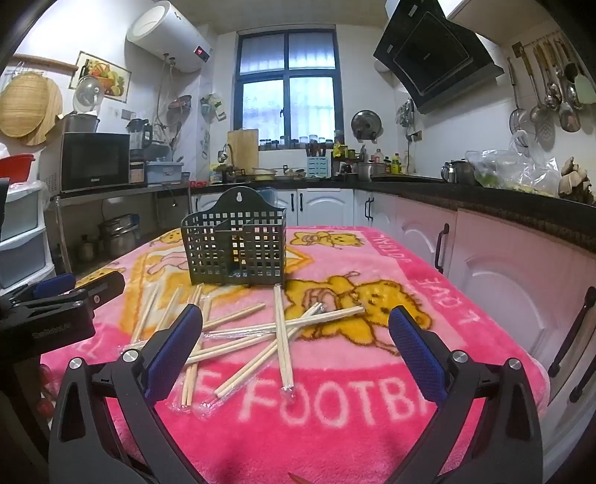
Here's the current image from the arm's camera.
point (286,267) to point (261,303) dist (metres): 0.16
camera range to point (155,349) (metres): 0.07
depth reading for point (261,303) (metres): 0.31
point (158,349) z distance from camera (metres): 0.07
